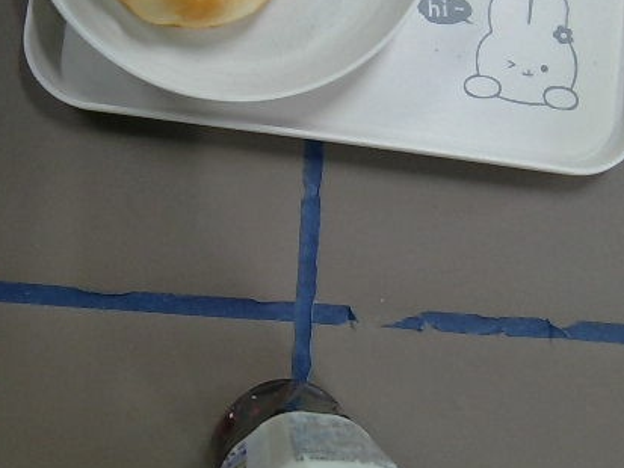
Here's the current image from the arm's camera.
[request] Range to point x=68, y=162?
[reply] 340 mm
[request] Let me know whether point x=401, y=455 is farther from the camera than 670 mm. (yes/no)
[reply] no
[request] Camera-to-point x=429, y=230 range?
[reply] 358 mm
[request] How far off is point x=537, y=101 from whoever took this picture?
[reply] 369 mm
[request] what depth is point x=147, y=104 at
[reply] 341 mm
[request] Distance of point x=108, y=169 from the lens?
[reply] 341 mm
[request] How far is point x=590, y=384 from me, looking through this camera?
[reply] 361 mm
